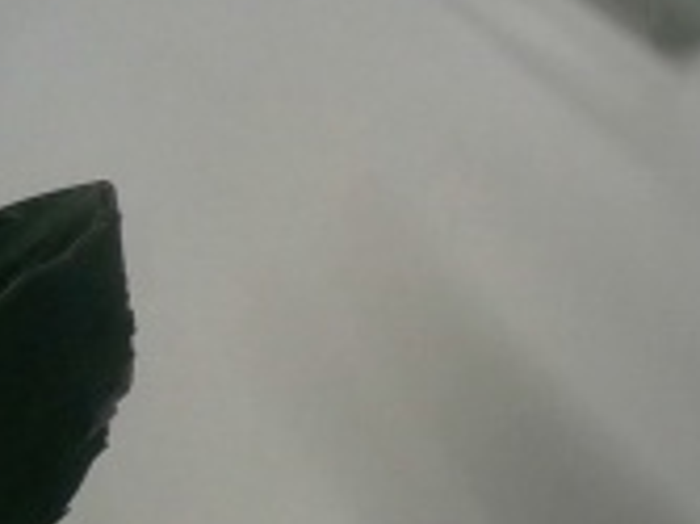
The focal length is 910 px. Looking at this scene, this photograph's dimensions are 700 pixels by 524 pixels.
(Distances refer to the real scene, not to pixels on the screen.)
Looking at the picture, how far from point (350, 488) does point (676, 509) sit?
6.1 cm

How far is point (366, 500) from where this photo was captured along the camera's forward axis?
18.0 centimetres

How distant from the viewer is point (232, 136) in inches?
9.41

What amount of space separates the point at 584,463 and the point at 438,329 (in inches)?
1.63

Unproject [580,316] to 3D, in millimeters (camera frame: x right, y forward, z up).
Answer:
(47, 182, -11)

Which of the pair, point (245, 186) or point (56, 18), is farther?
point (56, 18)

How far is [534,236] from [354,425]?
0.054m

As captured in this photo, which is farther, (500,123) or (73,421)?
(500,123)

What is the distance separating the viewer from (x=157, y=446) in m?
0.201

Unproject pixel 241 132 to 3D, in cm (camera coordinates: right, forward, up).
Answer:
(-2.7, 23.8, 3.4)

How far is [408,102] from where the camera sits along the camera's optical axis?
0.226 metres

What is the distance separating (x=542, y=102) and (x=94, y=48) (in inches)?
5.45

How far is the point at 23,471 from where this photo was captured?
0.076 m

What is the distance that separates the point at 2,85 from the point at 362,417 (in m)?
0.161

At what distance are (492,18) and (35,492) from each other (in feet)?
0.601

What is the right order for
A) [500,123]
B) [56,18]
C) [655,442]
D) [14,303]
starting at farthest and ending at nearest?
1. [56,18]
2. [500,123]
3. [655,442]
4. [14,303]

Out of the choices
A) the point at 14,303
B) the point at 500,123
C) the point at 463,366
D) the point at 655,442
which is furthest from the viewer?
the point at 500,123

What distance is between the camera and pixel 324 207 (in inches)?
8.57

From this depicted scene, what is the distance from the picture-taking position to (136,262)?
22.8cm

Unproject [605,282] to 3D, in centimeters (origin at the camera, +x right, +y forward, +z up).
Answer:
(5.3, 18.4, -0.4)

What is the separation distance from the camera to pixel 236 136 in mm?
239

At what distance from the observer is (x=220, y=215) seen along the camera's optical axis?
0.744ft

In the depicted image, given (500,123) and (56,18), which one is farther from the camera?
(56,18)
